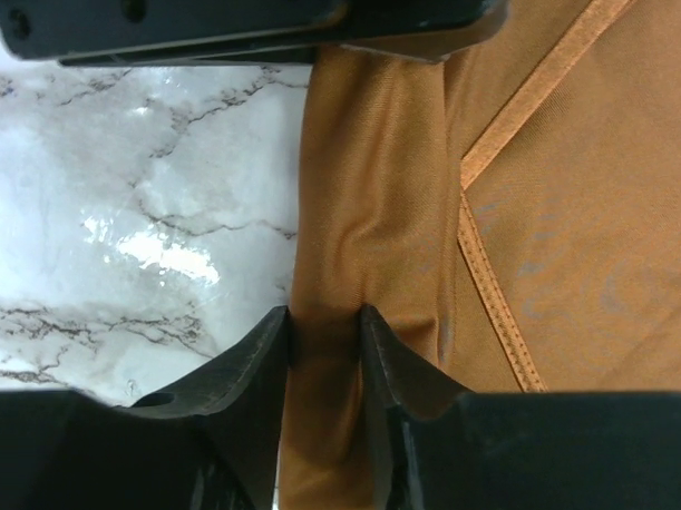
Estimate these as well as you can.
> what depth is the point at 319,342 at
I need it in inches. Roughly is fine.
Depth: 6 in.
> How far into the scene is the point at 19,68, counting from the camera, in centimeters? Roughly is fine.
Roughly 13 cm.
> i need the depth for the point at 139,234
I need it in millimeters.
Around 146 mm.
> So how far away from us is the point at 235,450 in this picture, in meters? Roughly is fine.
That's 0.07 m.
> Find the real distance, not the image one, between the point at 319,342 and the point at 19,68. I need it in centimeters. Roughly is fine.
~13 cm
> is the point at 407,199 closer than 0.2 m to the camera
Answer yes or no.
Yes.
